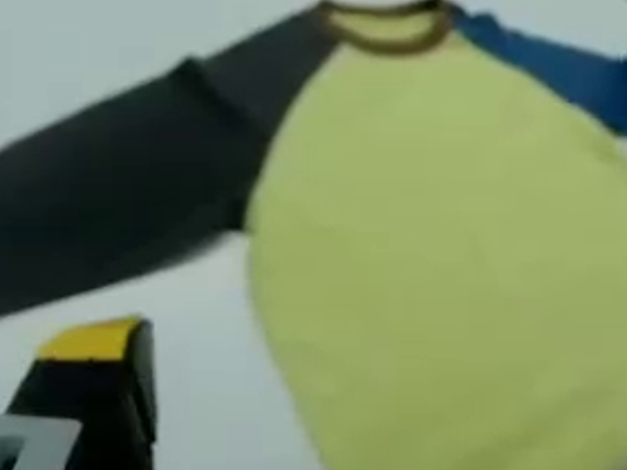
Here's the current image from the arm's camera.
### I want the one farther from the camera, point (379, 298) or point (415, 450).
point (379, 298)

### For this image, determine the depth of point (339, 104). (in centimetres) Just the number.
34.6

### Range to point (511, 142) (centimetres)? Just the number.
36.3

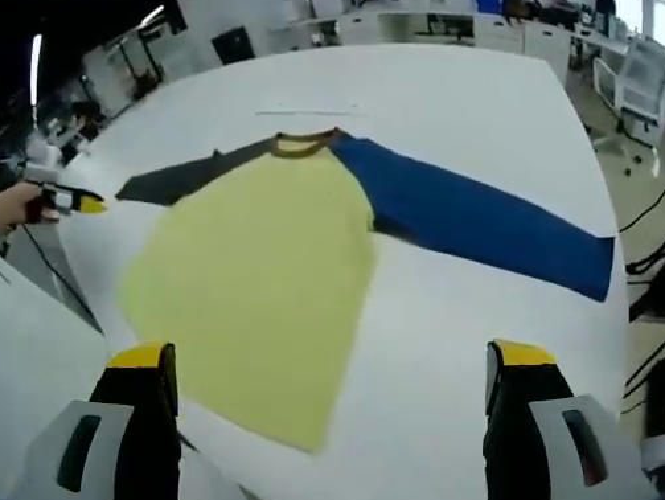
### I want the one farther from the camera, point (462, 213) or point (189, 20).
point (189, 20)

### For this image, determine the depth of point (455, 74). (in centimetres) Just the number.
54.8

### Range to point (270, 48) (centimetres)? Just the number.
239.6

